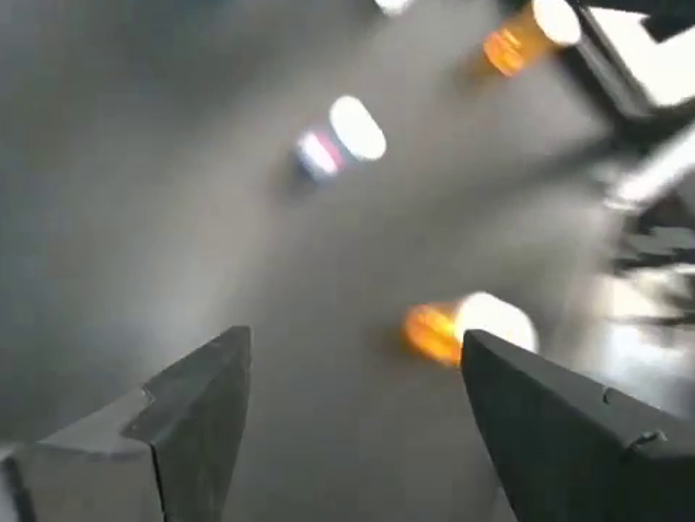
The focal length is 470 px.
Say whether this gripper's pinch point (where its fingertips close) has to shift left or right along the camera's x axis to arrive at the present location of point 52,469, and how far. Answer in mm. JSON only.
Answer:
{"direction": "left", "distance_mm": 27}

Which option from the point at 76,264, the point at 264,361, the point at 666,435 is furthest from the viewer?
the point at 264,361

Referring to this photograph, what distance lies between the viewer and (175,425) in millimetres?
61

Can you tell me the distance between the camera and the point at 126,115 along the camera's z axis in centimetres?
27.4

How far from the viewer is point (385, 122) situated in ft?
1.262

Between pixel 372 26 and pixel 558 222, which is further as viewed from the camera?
pixel 558 222

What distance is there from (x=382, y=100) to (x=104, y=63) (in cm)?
20.9

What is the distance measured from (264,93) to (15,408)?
0.800ft

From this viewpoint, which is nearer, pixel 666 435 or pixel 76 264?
pixel 666 435

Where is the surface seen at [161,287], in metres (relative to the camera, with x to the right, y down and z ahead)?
(-0.110, 0.016, 0.271)

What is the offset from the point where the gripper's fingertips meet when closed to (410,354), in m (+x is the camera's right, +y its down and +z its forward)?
(0.045, 0.052, 0.256)

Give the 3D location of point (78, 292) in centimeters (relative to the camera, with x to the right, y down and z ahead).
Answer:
(-14.7, 1.7, 24.6)

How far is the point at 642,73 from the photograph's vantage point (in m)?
0.590

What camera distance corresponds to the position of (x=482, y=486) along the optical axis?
15.23 inches

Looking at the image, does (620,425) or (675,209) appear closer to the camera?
(620,425)

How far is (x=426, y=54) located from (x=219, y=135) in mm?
219

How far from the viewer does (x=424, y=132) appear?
40.8 cm

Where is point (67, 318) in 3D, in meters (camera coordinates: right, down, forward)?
(-0.151, 0.031, 0.241)

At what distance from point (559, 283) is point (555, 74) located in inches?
9.10

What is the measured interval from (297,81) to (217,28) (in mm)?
65

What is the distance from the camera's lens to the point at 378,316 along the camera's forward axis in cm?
35.4

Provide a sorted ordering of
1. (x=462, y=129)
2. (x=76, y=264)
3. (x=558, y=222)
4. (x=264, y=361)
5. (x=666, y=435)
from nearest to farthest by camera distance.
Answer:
(x=666, y=435) → (x=76, y=264) → (x=264, y=361) → (x=462, y=129) → (x=558, y=222)

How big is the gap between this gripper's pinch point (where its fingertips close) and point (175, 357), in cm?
19.5

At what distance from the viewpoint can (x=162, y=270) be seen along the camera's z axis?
27.3 centimetres

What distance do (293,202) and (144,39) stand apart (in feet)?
0.455

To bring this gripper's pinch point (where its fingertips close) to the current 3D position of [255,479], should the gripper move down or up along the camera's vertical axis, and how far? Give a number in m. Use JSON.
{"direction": "down", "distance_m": 0.115}

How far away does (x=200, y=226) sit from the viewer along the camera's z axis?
289 mm
